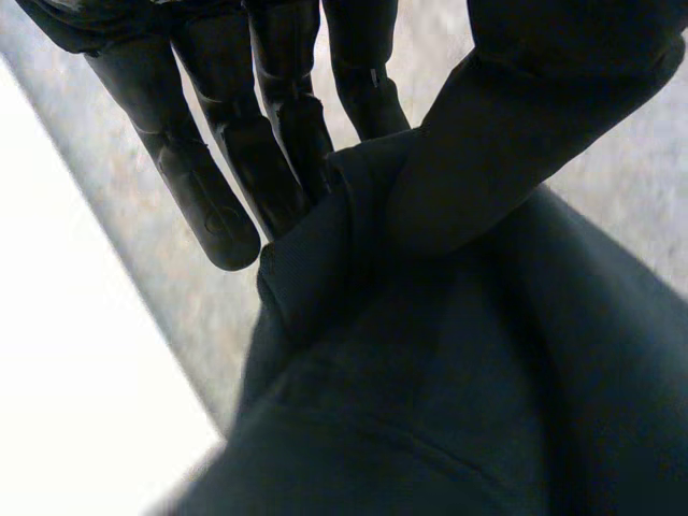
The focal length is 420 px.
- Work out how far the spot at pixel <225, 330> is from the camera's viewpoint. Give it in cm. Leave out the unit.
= 63.5
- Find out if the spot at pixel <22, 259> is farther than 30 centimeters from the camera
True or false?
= true
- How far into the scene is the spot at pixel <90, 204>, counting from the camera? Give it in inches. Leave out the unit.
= 25.4
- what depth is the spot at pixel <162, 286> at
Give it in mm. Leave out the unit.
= 643
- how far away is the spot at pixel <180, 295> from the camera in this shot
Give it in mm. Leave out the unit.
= 640
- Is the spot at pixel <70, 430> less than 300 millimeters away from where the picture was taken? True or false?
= false
